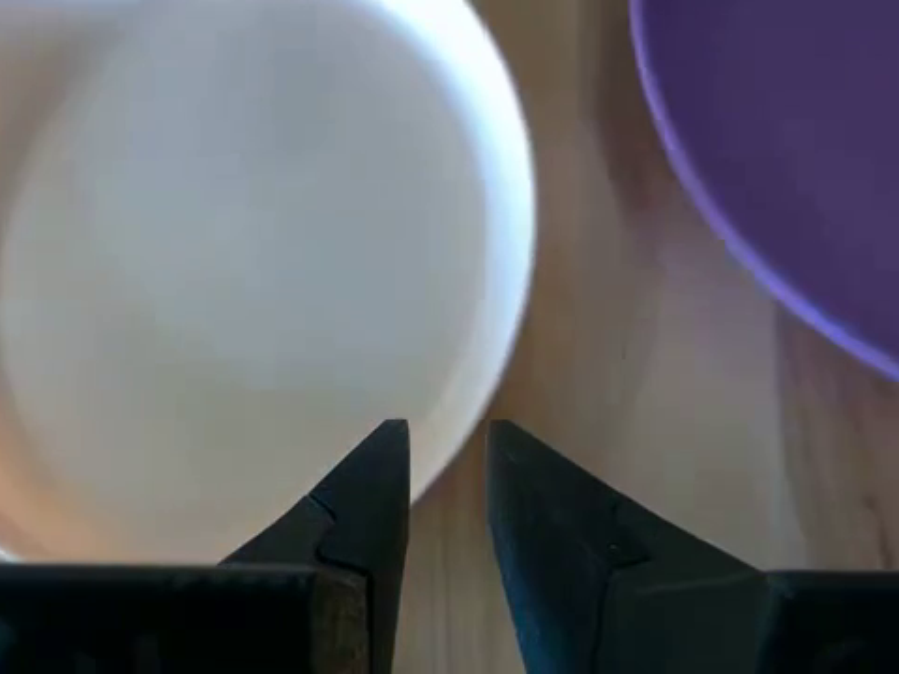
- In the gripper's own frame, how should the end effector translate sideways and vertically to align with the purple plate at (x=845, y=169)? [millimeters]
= right by 92, then up by 46
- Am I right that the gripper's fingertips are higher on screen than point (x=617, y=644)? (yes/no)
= Yes
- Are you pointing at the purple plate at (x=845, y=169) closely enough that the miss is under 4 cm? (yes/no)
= No
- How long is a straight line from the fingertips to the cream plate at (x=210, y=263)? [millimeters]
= 101
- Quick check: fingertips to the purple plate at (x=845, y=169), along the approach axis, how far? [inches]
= 2
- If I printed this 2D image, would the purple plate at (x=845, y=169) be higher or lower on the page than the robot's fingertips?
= Higher
